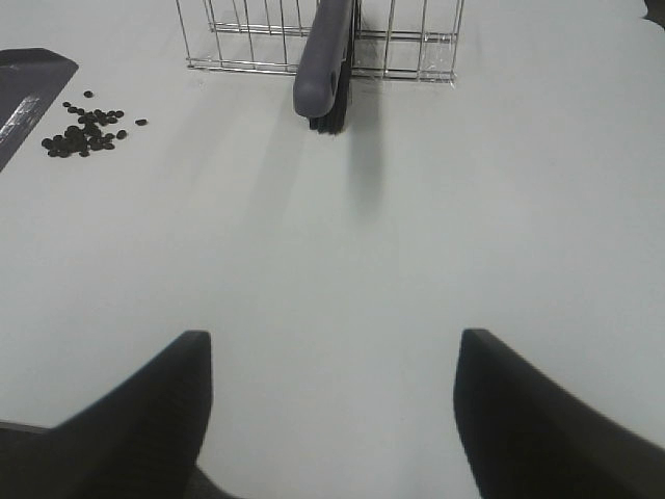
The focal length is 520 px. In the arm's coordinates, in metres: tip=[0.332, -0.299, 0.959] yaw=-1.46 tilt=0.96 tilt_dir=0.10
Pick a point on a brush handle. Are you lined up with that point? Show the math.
Brush handle: pixel (320, 56)
Spot straight below the gripper: below the picture
Offset right in the picture ≈ -0.001 m
Offset up in the picture ≈ 0.259 m
Picture right, in the arm's axes = (cos(yaw), sin(yaw)) = (cos(-1.46), sin(-1.46)) = (0.111, -0.994)
Picture up, in the arm's axes = (-sin(yaw), cos(yaw)) = (0.994, 0.111)
Move = offset right × picture right + offset up × picture up = -0.001 × (0.111, -0.994) + 0.259 × (0.994, 0.111) = (0.257, 0.030) m
Goal = tip + move = (0.332, -0.299) + (0.257, 0.030) = (0.589, -0.269) m
Length of the move = √(0.257² + 0.030²) = 0.259 m
Lined up (within 0.02 m)? 0.259 ≥ 0.02, so no
